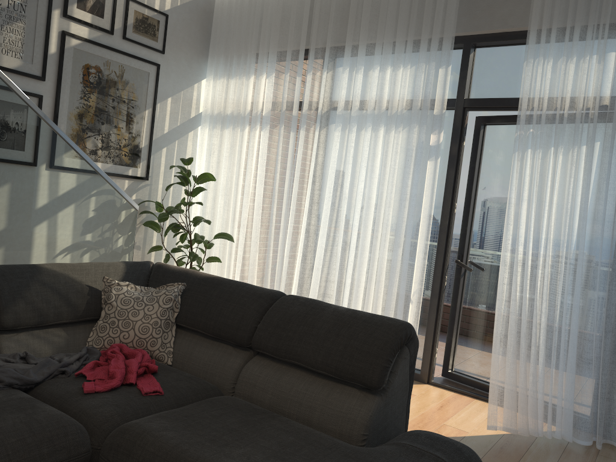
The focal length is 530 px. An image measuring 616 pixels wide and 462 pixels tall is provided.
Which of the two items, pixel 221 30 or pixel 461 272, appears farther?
pixel 221 30

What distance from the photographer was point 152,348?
2468 mm

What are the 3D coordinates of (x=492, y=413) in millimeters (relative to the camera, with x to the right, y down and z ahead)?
(1027, 1017, 2970)

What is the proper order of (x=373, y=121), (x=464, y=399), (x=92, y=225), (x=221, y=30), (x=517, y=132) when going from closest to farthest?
(x=92, y=225), (x=517, y=132), (x=464, y=399), (x=373, y=121), (x=221, y=30)

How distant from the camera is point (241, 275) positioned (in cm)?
459

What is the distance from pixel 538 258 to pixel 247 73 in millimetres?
2794

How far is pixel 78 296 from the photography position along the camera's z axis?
2.49 m

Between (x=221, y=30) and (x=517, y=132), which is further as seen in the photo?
(x=221, y=30)

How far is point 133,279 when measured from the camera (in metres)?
2.79

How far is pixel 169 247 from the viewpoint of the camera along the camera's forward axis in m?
4.88

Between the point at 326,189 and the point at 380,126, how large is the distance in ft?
2.06

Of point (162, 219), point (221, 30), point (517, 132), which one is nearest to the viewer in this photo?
point (517, 132)

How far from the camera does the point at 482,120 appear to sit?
388cm

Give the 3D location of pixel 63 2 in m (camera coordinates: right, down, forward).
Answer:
(-1.74, -1.63, 3.81)

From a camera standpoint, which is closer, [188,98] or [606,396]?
[606,396]

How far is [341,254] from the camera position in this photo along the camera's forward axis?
13.1 ft

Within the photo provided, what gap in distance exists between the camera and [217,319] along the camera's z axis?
2474mm

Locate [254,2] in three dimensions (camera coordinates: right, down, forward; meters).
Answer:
(-0.45, -1.94, 4.53)

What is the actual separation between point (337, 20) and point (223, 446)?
11.4 feet

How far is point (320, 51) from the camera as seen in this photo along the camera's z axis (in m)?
4.25

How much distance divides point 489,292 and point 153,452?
112 inches

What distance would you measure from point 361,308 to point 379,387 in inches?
79.2

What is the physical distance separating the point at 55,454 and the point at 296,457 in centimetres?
74
